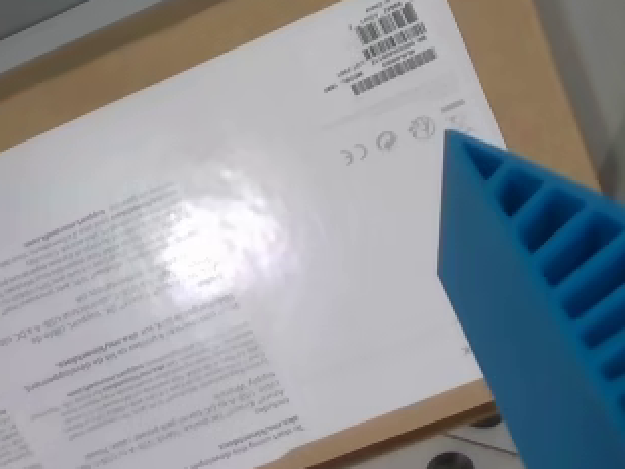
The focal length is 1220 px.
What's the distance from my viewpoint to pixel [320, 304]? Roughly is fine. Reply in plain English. Somewhere near 36cm.
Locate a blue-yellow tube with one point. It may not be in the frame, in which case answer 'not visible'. not visible
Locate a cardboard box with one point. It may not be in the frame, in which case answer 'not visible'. [148, 170]
